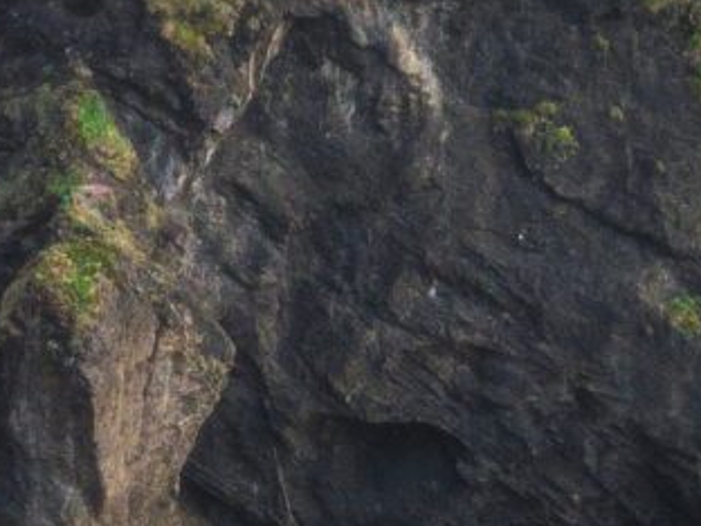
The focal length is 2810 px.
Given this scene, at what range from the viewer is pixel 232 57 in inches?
1303

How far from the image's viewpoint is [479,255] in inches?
1348

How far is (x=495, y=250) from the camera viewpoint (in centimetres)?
3431

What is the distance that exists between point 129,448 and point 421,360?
4.57 m

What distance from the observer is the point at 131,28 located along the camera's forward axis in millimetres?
32872

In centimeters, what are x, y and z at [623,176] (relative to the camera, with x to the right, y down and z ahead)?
(319, -102, 3474)

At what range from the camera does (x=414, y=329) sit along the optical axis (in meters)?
34.0

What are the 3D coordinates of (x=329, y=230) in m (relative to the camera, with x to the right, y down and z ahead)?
(-0.27, -0.39, 34.01)

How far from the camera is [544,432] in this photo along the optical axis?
3415cm

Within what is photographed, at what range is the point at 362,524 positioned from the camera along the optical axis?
112 feet

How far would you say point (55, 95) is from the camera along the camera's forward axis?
32559 millimetres

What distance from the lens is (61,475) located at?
99.5ft

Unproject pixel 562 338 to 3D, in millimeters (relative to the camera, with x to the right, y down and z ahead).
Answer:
(2472, 906, 34333)
